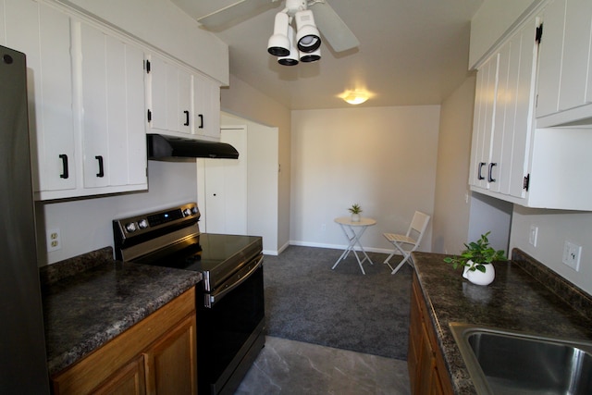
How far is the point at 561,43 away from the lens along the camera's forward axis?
3.43 feet

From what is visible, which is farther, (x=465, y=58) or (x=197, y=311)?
(x=465, y=58)

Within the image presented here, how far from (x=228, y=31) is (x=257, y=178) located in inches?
109

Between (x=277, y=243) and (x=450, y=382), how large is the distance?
13.2 ft

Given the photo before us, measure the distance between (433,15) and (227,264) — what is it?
2064mm

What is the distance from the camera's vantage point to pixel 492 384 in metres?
1.09

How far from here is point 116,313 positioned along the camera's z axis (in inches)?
45.1

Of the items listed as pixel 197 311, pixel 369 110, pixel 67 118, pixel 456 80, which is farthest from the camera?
pixel 369 110

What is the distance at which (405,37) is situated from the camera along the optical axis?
2.25m

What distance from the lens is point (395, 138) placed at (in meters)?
4.81

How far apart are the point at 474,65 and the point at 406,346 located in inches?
85.5

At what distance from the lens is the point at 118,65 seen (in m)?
1.51

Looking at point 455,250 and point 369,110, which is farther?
point 369,110

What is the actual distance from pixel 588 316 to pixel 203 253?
6.44ft

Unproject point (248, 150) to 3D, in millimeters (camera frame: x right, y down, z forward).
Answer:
(-769, -762, 4773)

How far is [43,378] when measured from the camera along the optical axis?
728 millimetres

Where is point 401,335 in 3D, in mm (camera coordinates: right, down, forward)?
(932, 1213, 2602)

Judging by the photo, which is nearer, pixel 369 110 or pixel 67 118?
pixel 67 118

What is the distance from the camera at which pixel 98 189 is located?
144cm

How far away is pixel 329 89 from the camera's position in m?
3.71

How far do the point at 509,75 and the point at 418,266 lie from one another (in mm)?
1106

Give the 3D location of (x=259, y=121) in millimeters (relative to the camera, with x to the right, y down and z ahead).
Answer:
(-494, -1026, 3998)

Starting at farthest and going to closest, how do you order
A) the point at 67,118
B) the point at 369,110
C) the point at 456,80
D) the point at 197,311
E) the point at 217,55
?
1. the point at 369,110
2. the point at 456,80
3. the point at 217,55
4. the point at 197,311
5. the point at 67,118
